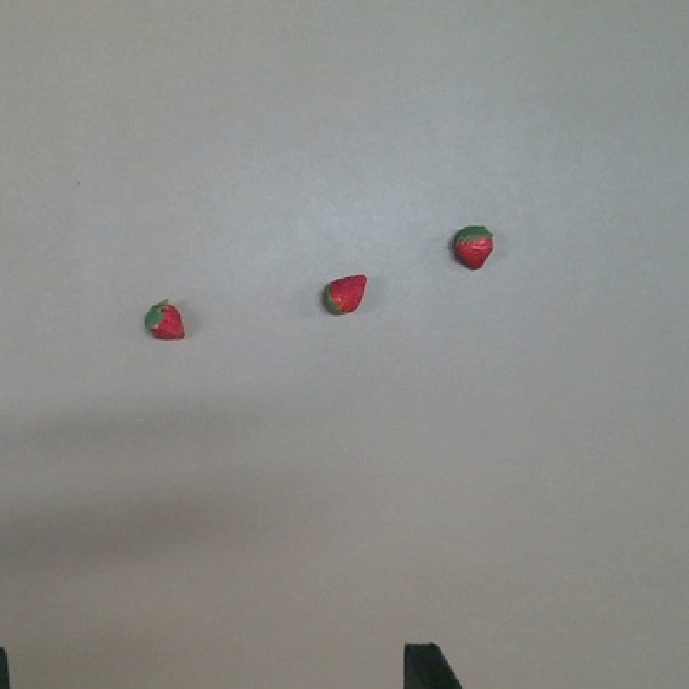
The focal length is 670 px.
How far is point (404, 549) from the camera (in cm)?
64.2
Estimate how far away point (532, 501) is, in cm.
63.2
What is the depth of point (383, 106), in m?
0.575
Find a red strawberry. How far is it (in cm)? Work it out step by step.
Pixel: (473, 244)
Opposite edges: (473, 225), (473, 269)
Size in pixels = 269 - 225 = 44 px
True size ≈ 3.7 cm
Distance from the camera = focal length · true size / size in pixels = 670 · 3.7 / 44 = 56.3 cm
